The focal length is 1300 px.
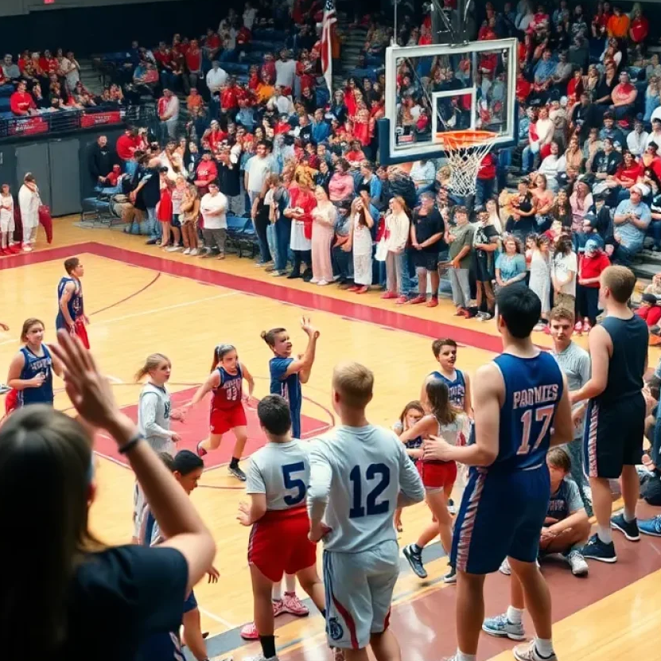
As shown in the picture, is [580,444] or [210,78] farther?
[210,78]

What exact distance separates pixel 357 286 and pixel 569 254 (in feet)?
12.0

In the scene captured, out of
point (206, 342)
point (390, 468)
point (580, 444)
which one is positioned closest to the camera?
point (390, 468)

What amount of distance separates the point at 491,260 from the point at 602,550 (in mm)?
8562

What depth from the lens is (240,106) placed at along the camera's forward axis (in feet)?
82.2

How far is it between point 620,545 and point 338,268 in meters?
10.5

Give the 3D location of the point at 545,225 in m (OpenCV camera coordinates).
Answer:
(2.89, -1.41, 17.52)

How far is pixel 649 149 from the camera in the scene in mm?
18272

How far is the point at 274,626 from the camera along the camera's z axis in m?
8.07

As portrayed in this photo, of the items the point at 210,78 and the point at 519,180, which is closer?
the point at 519,180

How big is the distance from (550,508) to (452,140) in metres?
9.13

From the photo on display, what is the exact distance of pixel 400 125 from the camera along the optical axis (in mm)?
17277

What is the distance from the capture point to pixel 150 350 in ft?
51.8

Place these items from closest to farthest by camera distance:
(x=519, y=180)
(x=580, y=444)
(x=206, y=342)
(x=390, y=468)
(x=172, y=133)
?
(x=390, y=468) < (x=580, y=444) < (x=206, y=342) < (x=519, y=180) < (x=172, y=133)

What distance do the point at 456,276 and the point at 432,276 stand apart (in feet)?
1.93

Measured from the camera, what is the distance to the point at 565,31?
955 inches

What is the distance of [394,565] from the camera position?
6436 millimetres

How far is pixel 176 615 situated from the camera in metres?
2.58

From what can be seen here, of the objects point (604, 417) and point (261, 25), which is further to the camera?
point (261, 25)

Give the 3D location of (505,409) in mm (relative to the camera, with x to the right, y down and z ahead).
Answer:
(867, 390, 6459)

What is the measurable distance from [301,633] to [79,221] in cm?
1692

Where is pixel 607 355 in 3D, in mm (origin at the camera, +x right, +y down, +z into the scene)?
(1768, 157, 8328)

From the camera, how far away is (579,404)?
998cm
